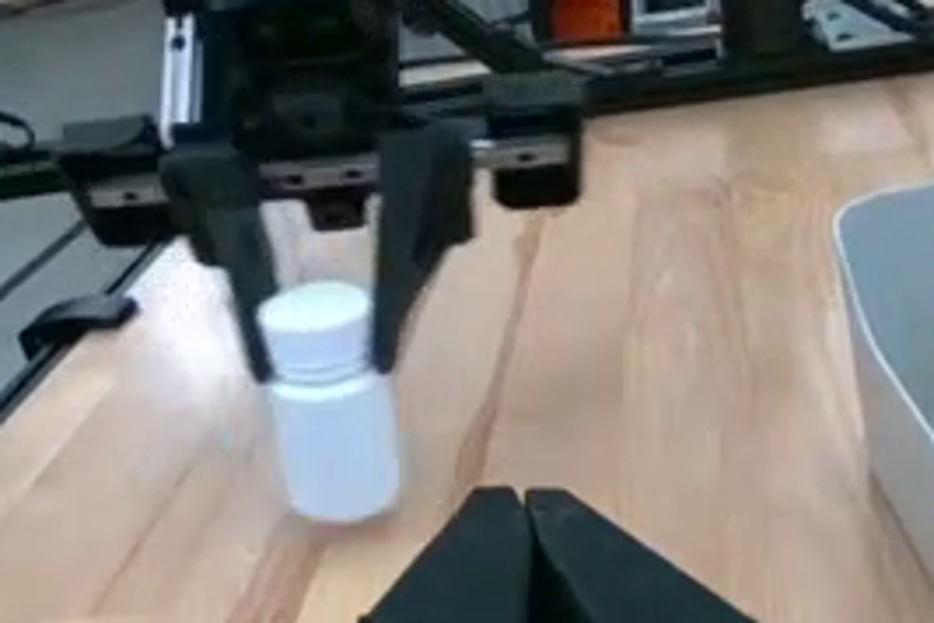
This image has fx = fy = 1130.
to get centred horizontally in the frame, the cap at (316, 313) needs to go right.
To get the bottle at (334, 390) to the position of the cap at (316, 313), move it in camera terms 0.005 meters left, 0.024 meters up and 0.003 meters back.
